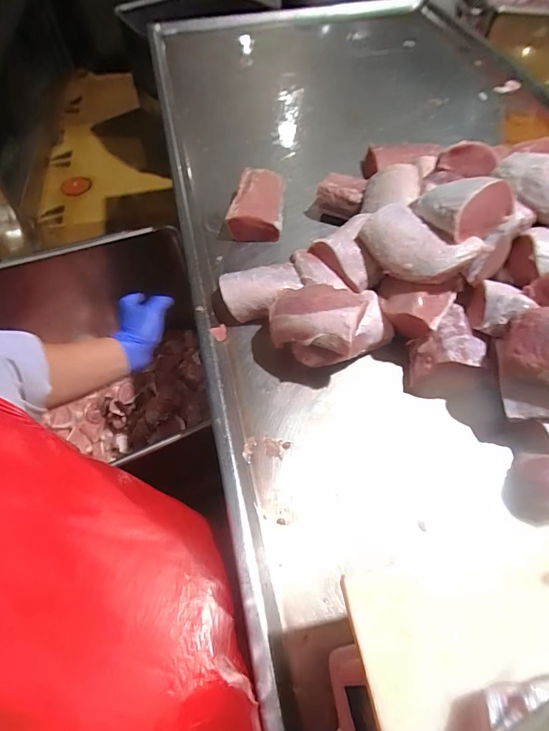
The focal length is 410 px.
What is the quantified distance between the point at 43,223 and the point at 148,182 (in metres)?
0.64

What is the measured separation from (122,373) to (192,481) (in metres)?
0.44

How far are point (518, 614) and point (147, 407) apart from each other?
3.466 feet

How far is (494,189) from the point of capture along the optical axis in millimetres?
663

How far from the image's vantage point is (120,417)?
4.110 feet

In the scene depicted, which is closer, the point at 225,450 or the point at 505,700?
the point at 505,700

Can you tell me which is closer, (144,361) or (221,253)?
(144,361)

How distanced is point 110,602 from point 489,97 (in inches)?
75.27

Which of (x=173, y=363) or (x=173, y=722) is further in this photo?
(x=173, y=363)

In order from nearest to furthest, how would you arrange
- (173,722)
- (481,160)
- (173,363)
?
(173,722), (481,160), (173,363)

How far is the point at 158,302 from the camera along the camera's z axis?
2.017 feet

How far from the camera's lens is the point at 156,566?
314 millimetres

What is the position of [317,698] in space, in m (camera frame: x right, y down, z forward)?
(0.050, 0.387, 0.473)

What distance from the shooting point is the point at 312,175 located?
1.07 m

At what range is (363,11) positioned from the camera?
2164 mm

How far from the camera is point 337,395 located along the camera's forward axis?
701 millimetres

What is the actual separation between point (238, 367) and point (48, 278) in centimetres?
92.9

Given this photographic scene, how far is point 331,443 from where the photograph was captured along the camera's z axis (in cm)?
65.5

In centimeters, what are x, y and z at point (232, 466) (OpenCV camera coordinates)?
(-6.3, 15.3, 61.6)

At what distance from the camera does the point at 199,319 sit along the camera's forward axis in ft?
2.54

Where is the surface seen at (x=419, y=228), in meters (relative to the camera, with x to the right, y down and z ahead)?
(0.252, -0.238, 0.706)

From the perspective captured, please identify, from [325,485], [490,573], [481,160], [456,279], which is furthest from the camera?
[481,160]

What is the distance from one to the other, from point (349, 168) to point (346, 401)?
704mm
